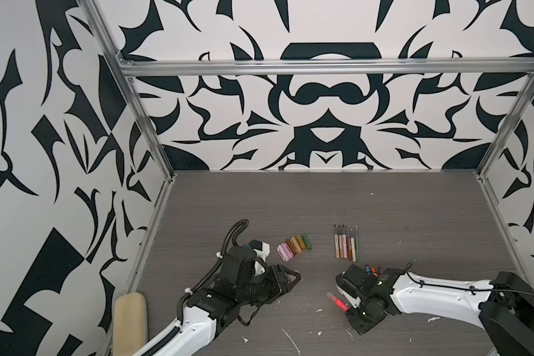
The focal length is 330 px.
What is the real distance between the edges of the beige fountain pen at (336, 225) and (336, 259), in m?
0.117
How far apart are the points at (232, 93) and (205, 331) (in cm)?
73.3
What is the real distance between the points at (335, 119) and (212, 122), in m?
0.411
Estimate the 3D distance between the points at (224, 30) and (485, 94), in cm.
80.1
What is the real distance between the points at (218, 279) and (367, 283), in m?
0.308
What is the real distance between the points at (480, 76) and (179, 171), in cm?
107.8
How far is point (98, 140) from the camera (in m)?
0.888
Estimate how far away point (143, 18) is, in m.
0.864
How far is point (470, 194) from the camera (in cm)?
119.6
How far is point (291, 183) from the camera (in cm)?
124.8
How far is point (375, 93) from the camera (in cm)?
104.0
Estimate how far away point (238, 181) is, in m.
1.237
